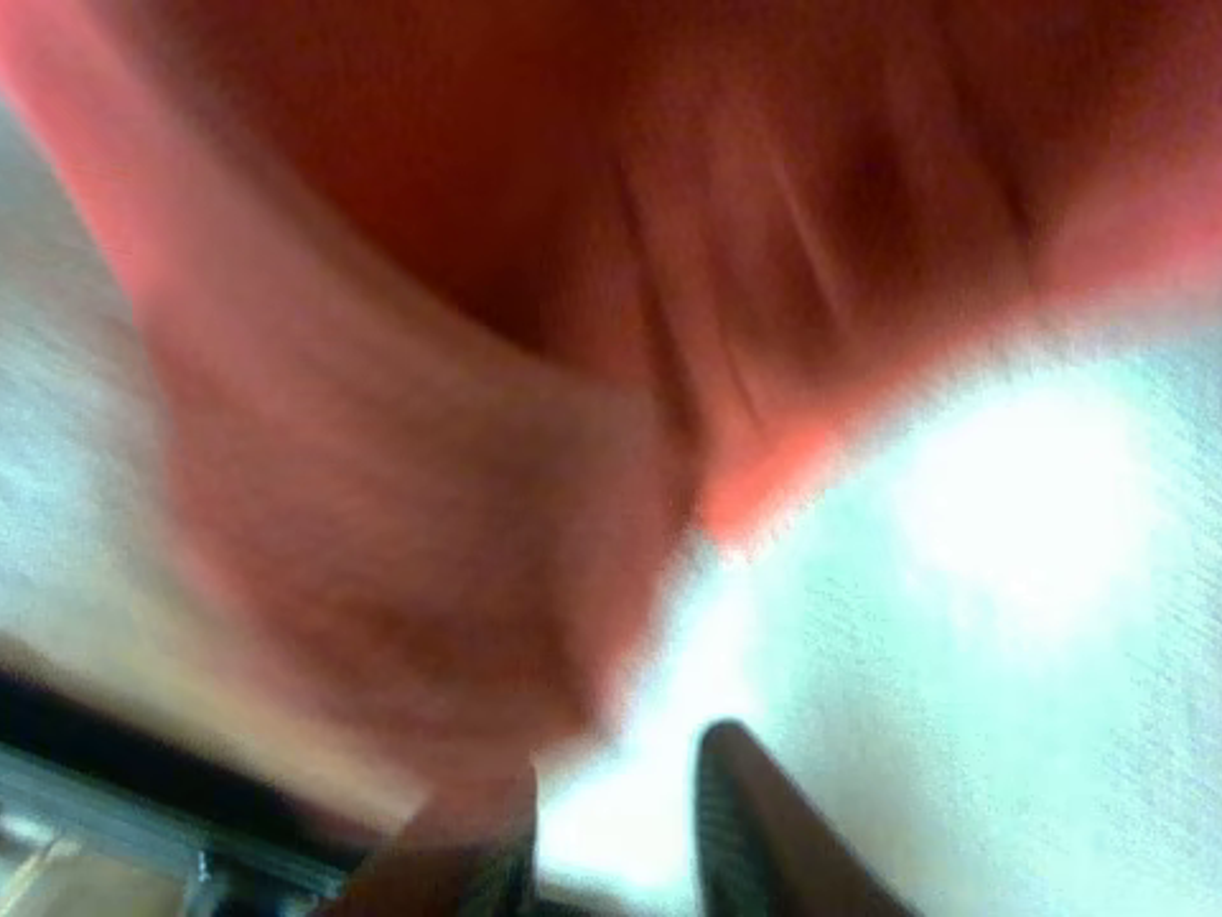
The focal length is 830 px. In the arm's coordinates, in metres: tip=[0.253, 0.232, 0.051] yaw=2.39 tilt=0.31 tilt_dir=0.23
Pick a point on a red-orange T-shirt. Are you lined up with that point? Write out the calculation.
Red-orange T-shirt: at (568, 332)
Going straight down, the gripper lands at: (680, 436)
Offset right in the image ≈ -0.018 m
Offset up in the image ≈ 0.018 m
Image right, in the arm's axes = (cos(yaw), sin(yaw)) = (cos(2.39), sin(2.39)) = (-0.731, 0.683)
Image up, in the arm's axes = (-sin(yaw), cos(yaw)) = (-0.683, -0.731)
Move = offset right × image right + offset up × image up = -0.018 × (-0.731, 0.683) + 0.018 × (-0.683, -0.731) = (0.001, -0.025) m
Target = tip + move = (0.253, 0.232) + (0.001, -0.025) = (0.254, 0.207) m
Distance to move = √(0.001² + (-0.025)²) = 0.025 m
Lined up (within 0.02 m)? 0.025 ≥ 0.02, so no
